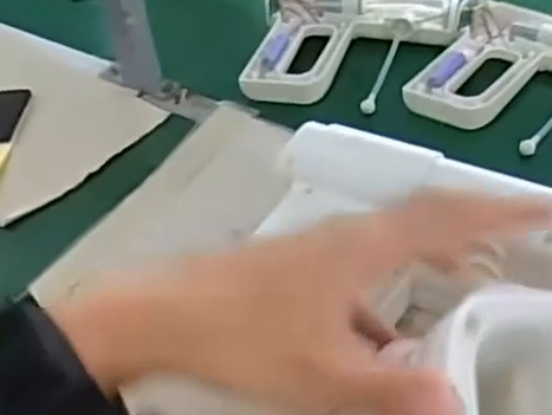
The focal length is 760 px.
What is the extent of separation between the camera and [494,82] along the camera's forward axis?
2.426ft

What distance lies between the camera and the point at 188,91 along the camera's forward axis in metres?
0.814

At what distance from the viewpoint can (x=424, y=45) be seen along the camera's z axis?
2.656 feet

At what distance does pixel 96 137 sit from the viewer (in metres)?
0.759

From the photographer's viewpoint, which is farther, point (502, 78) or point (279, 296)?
point (502, 78)

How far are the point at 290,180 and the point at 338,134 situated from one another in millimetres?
48

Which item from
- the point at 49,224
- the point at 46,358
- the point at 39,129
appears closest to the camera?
the point at 46,358

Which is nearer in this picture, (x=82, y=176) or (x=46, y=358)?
(x=46, y=358)

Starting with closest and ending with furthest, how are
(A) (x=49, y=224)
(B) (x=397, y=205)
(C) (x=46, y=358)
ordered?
(C) (x=46, y=358) → (B) (x=397, y=205) → (A) (x=49, y=224)

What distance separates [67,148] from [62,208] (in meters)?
0.076

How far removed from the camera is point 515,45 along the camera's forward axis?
78.5 centimetres

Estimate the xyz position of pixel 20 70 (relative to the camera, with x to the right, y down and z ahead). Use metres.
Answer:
(-0.283, -0.152, 0.863)

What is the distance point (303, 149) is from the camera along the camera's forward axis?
1.769 feet

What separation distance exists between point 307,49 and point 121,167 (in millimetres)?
246

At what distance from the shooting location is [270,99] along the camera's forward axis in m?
0.788

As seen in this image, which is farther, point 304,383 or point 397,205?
point 397,205

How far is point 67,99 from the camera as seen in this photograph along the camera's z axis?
812 mm

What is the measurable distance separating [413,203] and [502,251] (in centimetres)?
20.8

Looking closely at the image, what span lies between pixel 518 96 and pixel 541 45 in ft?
0.243

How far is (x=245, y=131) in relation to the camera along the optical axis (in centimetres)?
73.0

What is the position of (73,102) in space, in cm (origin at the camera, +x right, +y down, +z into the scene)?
(-21.0, -11.0, 80.7)

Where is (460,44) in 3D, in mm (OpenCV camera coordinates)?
(196, -174, 798)

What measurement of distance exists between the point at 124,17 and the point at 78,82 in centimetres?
12.5
